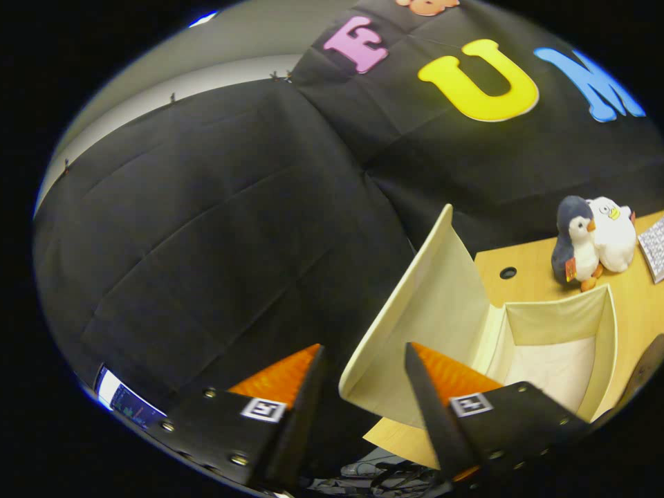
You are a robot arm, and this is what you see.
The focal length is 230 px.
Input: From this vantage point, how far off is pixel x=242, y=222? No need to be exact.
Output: 609 mm
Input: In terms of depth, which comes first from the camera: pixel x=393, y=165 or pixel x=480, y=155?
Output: pixel x=480, y=155
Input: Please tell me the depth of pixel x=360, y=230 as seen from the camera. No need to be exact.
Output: 802 mm
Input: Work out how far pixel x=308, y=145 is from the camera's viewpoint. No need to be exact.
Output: 740 mm
